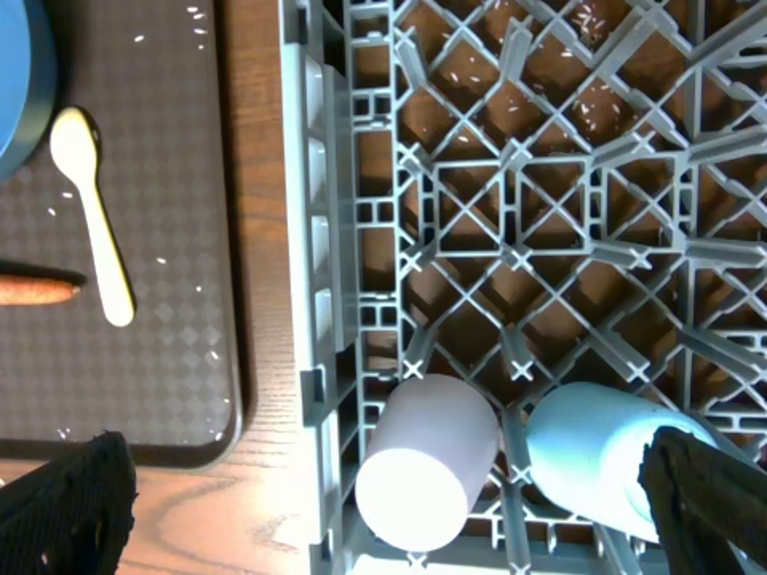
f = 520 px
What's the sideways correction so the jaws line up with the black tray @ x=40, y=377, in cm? Roughly 26.8 cm left for the black tray @ x=40, y=377.
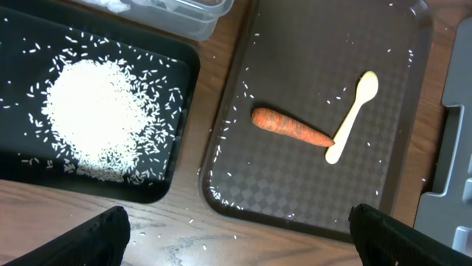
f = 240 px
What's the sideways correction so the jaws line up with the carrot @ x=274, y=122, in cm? Roughly 4.8 cm right for the carrot @ x=274, y=122.
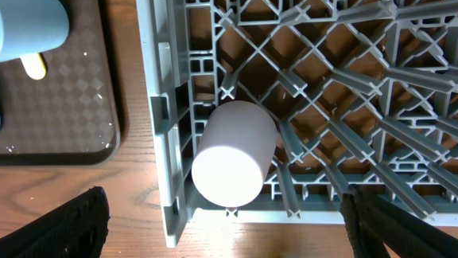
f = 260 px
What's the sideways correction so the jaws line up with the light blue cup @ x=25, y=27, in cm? Roughly 15.7 cm left for the light blue cup @ x=25, y=27.
